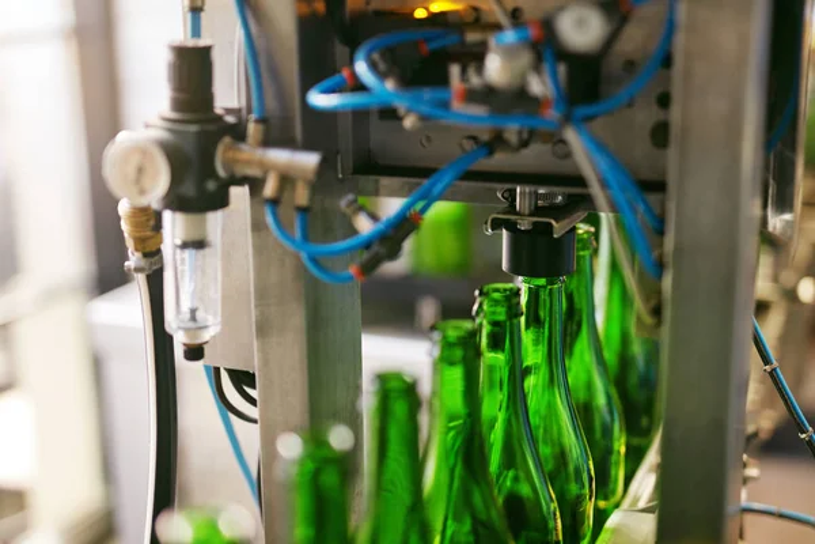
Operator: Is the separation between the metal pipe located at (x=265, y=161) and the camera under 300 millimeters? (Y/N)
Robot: N
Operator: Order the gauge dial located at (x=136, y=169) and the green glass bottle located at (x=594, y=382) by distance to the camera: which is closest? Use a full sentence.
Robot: Out of the gauge dial located at (x=136, y=169) and the green glass bottle located at (x=594, y=382), closest to the camera is the gauge dial.
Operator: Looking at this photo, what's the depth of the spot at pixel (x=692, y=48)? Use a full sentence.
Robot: Relative to the camera, the spot at pixel (x=692, y=48) sits at a depth of 752 millimeters.
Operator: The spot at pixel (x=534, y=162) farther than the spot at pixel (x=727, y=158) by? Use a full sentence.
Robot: How much farther the spot at pixel (x=534, y=162) is than the spot at pixel (x=727, y=158) from the camera: 128 millimeters.
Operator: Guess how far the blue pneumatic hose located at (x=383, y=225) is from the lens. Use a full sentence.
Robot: Measured from the camera, the blue pneumatic hose located at (x=383, y=225) is 844 millimeters away.
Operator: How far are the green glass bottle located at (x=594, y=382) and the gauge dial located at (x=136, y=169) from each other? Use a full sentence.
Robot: The vector from the green glass bottle located at (x=594, y=382) to the gauge dial located at (x=136, y=169) has a length of 452 millimeters.
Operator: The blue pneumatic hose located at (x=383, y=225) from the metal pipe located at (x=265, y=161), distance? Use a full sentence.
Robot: As the crow flies, the blue pneumatic hose located at (x=383, y=225) to the metal pipe located at (x=265, y=161) is 80 millimeters.
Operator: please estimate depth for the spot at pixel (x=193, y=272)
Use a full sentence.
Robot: The spot at pixel (x=193, y=272) has a depth from the camera of 916 millimeters.
